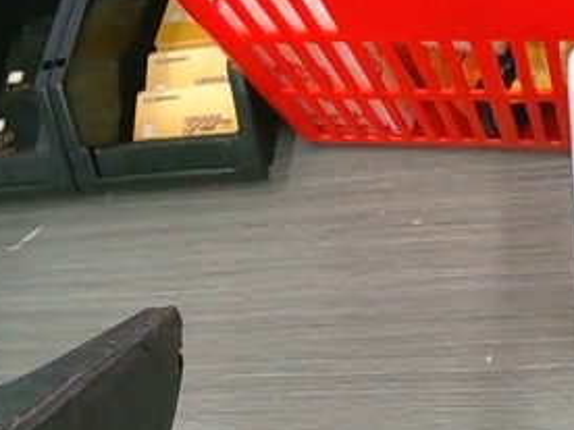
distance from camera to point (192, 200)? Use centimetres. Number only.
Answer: 51.1
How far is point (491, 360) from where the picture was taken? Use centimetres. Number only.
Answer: 39.4
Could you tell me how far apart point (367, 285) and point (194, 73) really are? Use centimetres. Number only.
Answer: 19.3
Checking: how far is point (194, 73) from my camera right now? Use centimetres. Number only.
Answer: 54.1
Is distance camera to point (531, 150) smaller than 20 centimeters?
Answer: Nope.
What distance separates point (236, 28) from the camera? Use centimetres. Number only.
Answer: 39.5
